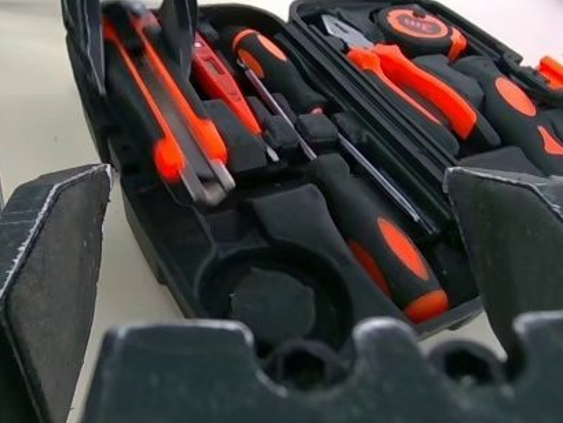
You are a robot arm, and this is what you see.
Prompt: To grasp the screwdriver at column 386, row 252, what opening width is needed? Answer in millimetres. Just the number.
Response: 20

